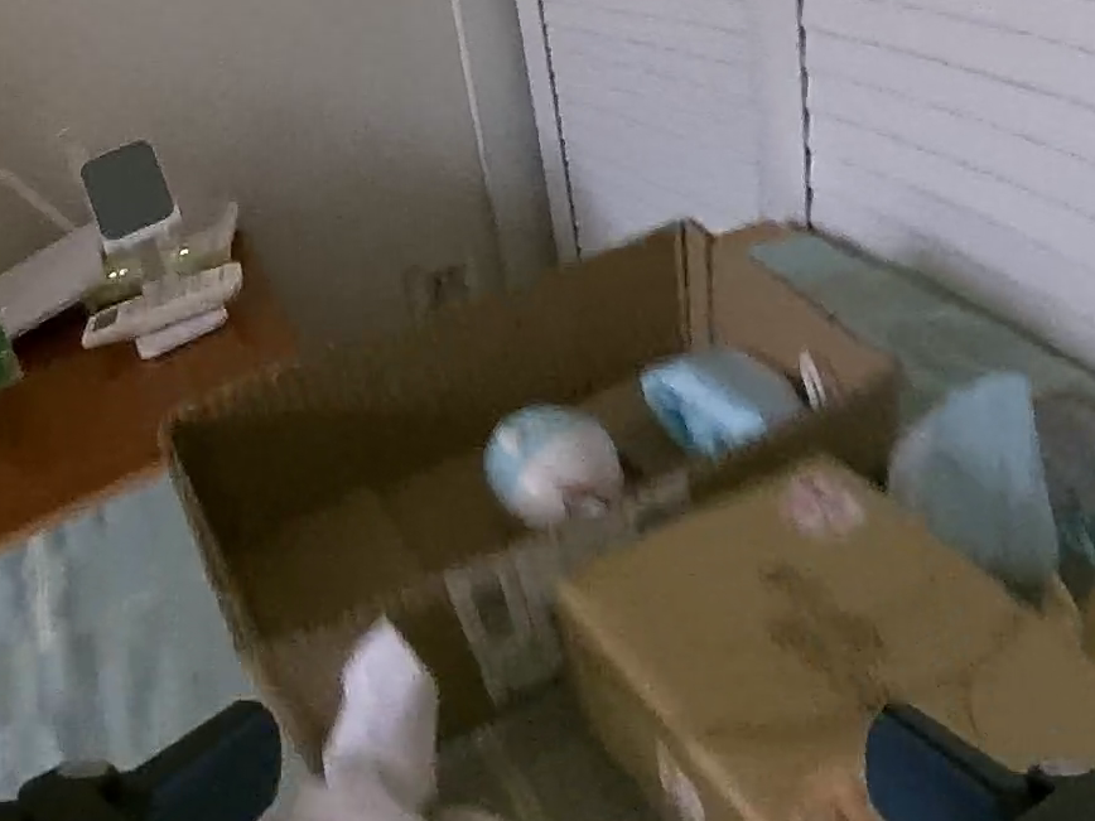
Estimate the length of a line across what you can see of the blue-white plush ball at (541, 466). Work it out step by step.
Real size ~ 4.5 cm
Edges: (490, 486), (613, 440)
Size in pixels = sqrt((613 - 490)**2 + (486 - 440)**2) = 131 px
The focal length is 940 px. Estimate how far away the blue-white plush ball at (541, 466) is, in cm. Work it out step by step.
Distance from the camera = focal length * real size / size in pixels = 940 * 4.5 / 131 = 32.3 cm
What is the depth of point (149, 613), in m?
0.348
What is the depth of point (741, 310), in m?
0.370
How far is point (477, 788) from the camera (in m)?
0.270
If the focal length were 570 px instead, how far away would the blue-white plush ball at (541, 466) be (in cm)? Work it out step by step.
Distance from the camera = focal length * real size / size in pixels = 570 * 4.5 / 131 = 19.6 cm
